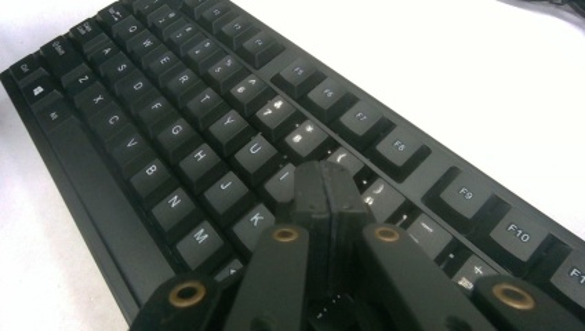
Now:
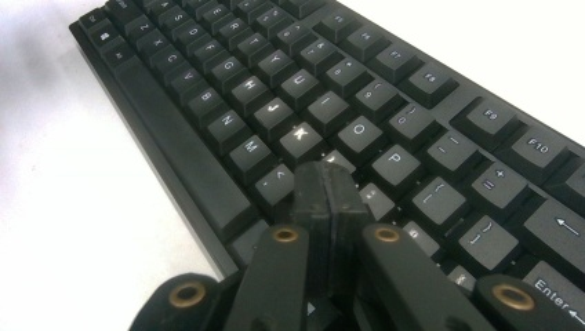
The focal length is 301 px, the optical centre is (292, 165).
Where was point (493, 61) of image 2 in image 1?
[467, 108]
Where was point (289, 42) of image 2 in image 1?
[243, 99]
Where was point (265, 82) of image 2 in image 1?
[218, 149]
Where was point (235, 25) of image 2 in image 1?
[184, 78]
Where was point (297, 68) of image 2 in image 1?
[253, 132]
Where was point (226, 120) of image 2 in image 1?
[173, 202]
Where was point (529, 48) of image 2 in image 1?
[503, 93]
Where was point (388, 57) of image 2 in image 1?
[353, 119]
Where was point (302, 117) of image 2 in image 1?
[260, 195]
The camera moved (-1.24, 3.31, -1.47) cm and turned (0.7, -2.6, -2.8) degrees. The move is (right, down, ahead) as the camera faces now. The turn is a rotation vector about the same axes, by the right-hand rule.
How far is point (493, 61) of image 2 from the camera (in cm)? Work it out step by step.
Match in image 1: (467, 108)
Lens distortion: small
With the camera's turn undone = (467, 108) rotated by (-0.7, 2.6, 2.8) degrees = (488, 119)
Shift in y = 119 − 61 = 58 px
Pixels from centre = 119 − 165 = -46 px
Depth = (focal length × move down − pixels from centre × move ahead) / shift = (301 × 3.31 − (-46) × (-1.47)) / 58 = (996.31 − 67.62) / 58 = 928.69 / 58 = 16.0 cm
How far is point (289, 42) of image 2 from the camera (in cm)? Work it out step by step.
Match in image 1: (243, 99)
Lens distortion: small
With the camera's turn undone = (243, 99) rotated by (-0.7, 2.6, 2.8) degrees = (260, 101)
Shift in y = 101 − 42 = 59 px
Pixels from centre = 101 − 165 = -64 px
Depth = (focal length × move down − pixels from centre × move ahead) / shift = (301 × 3.31 − (-64) × (-1.47)) / 59 = (996.31 − 94.08) / 59 = 902.23 / 59 = 15.3 cm
